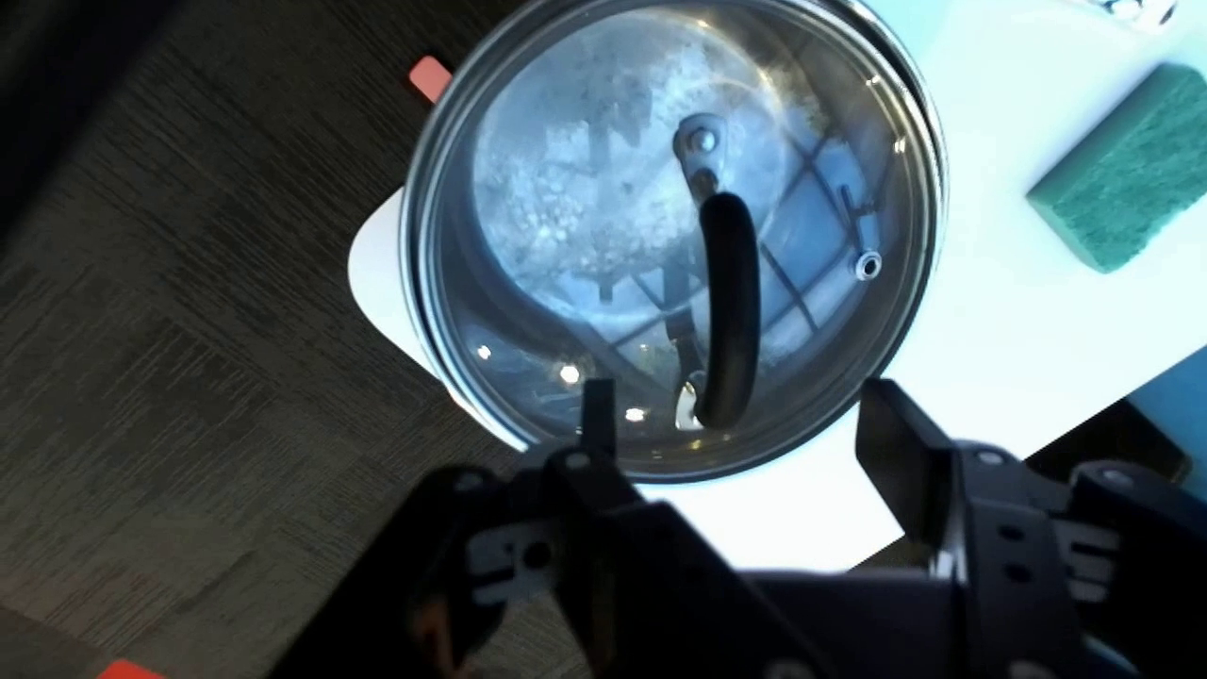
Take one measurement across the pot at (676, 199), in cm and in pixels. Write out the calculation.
True size ~ 18.0 cm
Edge pixels: (400, 240), (939, 240)
Size in pixels = 939 - 400 = 539 px
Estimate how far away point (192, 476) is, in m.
1.116
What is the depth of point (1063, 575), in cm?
8.7
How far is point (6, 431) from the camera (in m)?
1.030
